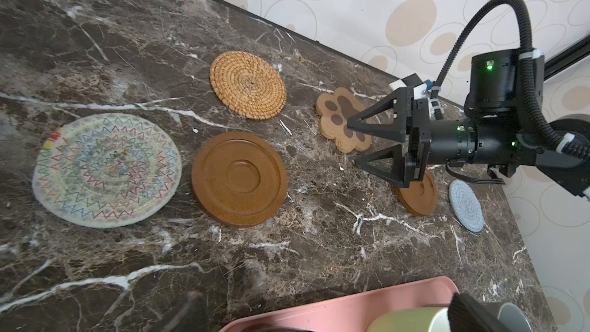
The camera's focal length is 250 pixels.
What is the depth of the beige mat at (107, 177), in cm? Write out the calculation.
Actual size: about 10.5 cm
Opposite edges: (107, 113), (107, 227)
Size in pixels = 227 - 113 = 114 px
Distance = focal length * actual size / size in pixels = 250 * 10.5 / 114 = 23.0 cm
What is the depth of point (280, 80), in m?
0.381
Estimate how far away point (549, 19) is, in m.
0.544
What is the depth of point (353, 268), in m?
0.331
